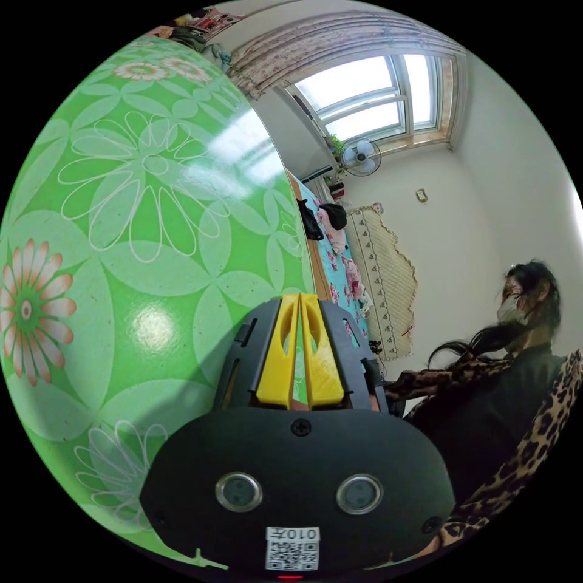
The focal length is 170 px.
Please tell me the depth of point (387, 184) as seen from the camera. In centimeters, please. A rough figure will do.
I'd say 216 cm.
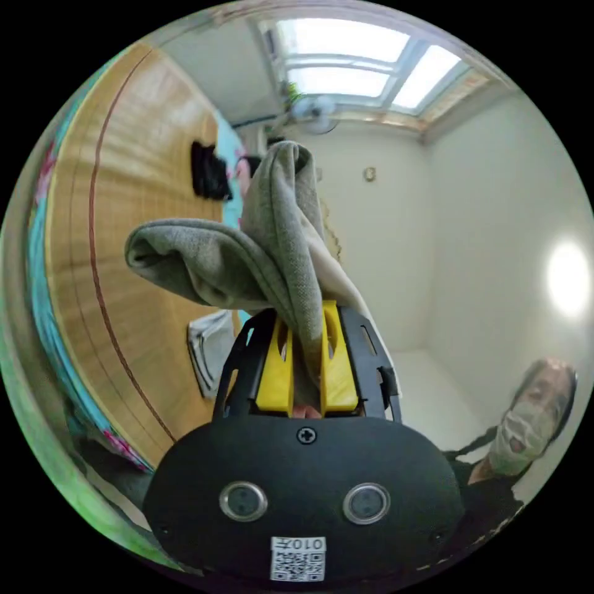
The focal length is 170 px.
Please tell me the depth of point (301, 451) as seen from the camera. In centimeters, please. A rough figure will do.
I'd say 4 cm.
